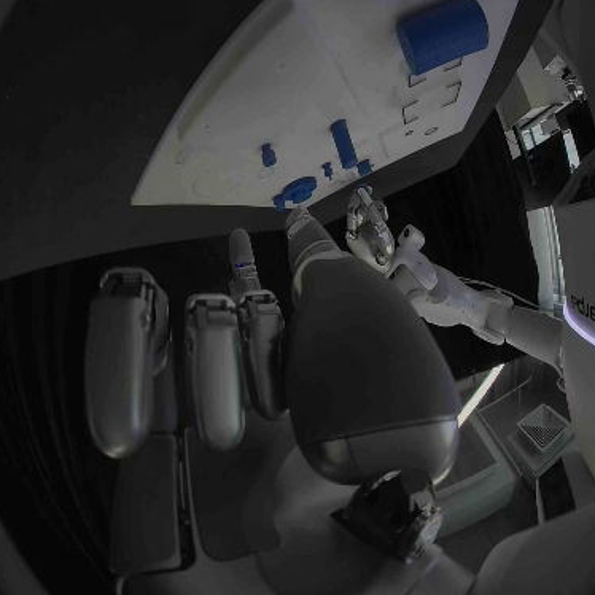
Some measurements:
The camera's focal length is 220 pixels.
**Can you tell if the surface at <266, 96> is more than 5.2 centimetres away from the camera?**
Yes

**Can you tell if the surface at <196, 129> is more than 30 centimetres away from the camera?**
No

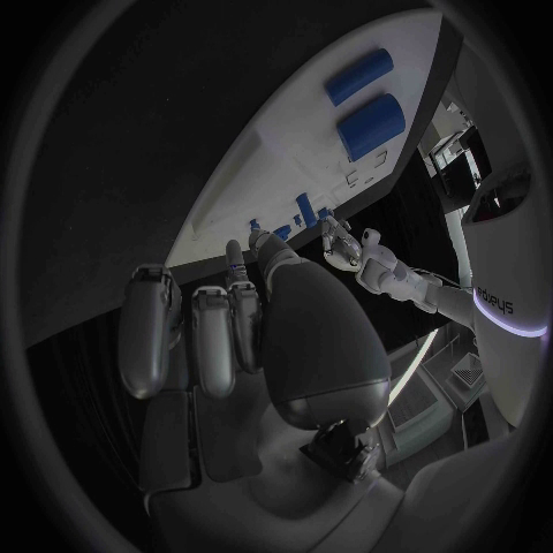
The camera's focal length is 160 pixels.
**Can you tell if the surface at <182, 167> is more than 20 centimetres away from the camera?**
No

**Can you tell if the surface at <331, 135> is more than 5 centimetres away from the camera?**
Yes

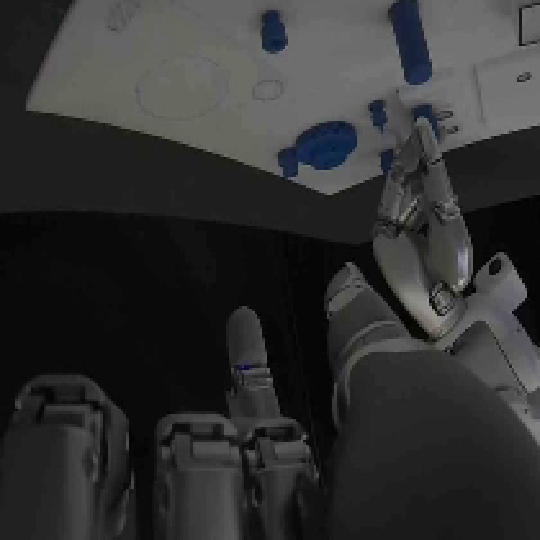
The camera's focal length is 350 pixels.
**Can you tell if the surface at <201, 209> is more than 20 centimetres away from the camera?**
Yes

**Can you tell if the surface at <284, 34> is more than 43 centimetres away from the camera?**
No

